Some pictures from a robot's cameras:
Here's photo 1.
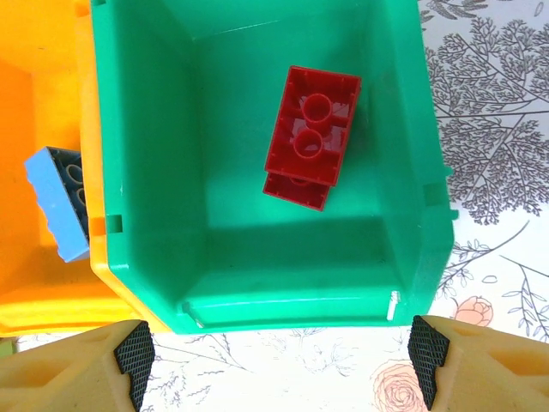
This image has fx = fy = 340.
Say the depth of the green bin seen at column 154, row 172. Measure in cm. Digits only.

14

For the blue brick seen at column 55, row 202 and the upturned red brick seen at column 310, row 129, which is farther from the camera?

blue brick

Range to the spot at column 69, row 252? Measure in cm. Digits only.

18

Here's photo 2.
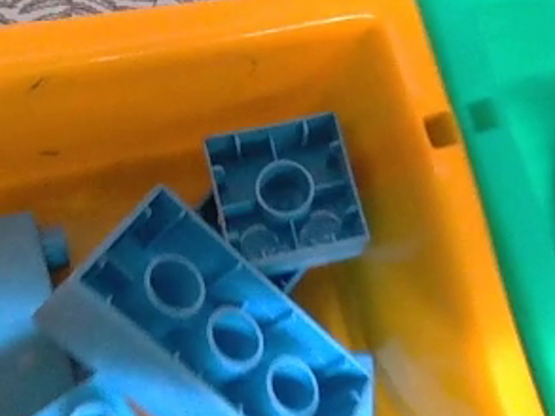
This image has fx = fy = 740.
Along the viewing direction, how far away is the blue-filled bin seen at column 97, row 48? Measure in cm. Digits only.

14

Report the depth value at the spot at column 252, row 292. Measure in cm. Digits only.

16

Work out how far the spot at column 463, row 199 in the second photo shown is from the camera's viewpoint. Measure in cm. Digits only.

15

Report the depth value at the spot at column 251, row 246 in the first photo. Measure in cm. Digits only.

19

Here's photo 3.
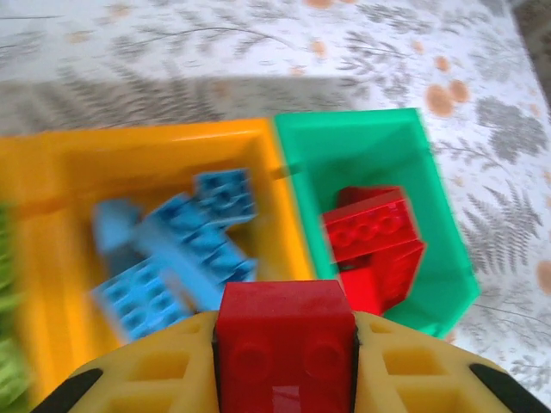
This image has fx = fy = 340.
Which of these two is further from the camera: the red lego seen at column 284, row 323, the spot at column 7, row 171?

spot at column 7, row 171

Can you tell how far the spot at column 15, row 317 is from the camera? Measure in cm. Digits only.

17

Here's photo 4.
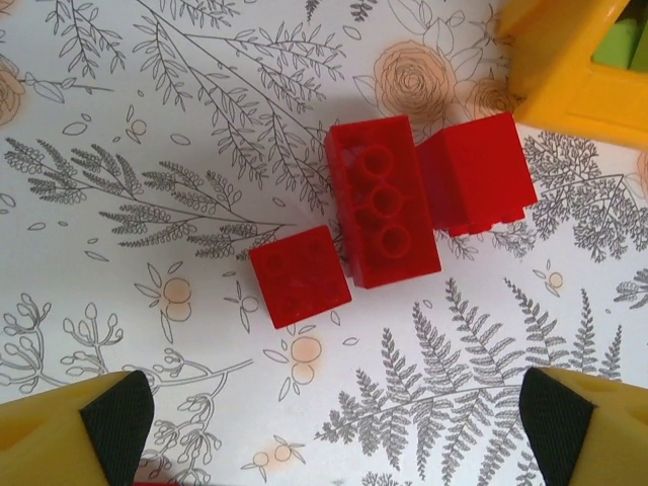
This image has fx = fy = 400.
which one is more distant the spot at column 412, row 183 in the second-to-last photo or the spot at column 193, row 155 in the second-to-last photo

spot at column 412, row 183 in the second-to-last photo

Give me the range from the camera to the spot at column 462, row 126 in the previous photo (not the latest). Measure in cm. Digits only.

39

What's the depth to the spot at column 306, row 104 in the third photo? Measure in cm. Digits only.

31

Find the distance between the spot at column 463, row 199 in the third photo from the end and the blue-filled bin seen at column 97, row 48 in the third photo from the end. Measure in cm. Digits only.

7

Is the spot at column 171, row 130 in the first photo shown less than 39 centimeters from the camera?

yes

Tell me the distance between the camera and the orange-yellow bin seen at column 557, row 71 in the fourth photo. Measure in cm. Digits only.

14

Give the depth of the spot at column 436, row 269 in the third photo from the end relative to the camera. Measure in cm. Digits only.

15

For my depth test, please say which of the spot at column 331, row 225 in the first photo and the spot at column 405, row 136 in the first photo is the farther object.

spot at column 331, row 225 in the first photo

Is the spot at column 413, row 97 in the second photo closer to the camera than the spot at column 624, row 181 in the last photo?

yes

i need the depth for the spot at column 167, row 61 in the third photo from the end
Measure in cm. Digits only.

14

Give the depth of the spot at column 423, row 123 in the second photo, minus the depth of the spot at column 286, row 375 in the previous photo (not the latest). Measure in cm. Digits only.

7

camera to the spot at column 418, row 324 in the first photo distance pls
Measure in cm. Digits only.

9

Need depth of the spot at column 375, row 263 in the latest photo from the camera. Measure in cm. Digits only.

15

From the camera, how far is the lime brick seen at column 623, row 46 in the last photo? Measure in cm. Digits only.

16

